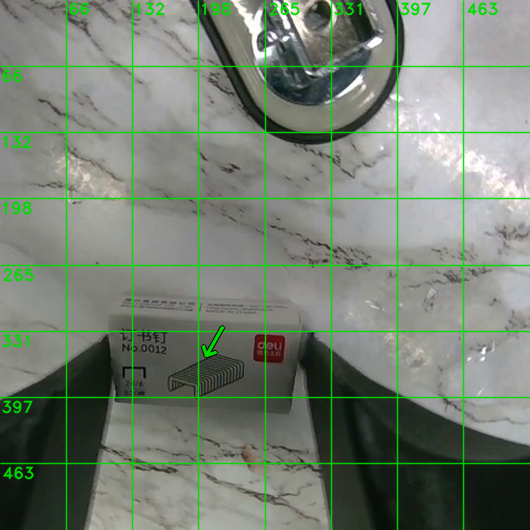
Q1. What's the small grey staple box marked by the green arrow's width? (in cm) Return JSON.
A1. {"result_cm": 3.2}

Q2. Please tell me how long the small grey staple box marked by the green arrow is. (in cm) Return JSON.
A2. {"result_cm": 5.5}

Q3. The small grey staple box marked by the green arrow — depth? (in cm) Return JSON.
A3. {"result_cm": 13.7}

